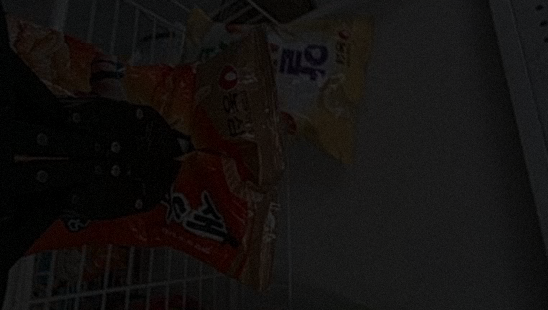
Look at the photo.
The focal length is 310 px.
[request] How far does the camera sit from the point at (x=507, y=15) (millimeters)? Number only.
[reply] 288
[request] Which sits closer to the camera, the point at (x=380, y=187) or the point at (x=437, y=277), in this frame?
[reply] point at (x=437, y=277)
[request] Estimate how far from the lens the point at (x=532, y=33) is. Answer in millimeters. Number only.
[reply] 274
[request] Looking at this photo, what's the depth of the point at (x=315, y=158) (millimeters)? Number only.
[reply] 400
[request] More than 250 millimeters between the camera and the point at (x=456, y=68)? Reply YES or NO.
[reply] YES
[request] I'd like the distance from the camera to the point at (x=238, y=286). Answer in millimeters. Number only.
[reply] 427
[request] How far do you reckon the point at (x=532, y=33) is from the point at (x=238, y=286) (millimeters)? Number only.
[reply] 429
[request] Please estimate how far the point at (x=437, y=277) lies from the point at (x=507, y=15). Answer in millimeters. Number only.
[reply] 256
